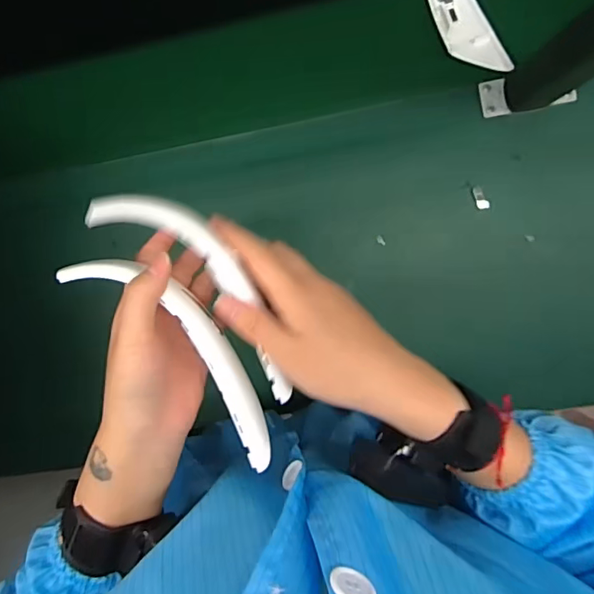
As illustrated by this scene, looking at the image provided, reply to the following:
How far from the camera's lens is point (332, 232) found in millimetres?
664

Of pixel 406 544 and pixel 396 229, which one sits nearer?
pixel 406 544

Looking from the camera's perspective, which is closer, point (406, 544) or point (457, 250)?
point (406, 544)

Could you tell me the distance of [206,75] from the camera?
1.983ft

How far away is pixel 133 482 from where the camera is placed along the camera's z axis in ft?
1.005

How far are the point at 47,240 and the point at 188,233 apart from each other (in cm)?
50.7

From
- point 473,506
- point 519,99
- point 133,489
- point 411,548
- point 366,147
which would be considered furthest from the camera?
point 366,147

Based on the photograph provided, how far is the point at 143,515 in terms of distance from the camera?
1.064ft

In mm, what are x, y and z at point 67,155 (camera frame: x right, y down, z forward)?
(-327, -203, 650)

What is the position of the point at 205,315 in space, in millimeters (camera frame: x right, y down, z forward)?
(-61, 11, 319)

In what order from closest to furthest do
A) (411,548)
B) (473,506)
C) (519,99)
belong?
(411,548) → (473,506) → (519,99)

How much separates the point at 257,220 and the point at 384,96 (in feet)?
0.737

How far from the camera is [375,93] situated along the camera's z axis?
626mm

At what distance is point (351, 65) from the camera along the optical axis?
0.619 m

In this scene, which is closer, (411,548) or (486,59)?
(411,548)

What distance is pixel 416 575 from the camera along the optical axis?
0.260 meters

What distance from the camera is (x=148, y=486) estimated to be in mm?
317

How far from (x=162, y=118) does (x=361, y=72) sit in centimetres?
26.5

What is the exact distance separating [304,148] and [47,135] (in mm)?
352

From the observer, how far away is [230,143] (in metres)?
0.622

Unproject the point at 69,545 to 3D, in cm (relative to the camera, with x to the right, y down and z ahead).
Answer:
(-14.7, 15.8, 31.0)

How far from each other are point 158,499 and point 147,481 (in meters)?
0.027

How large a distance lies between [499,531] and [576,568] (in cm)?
4.1
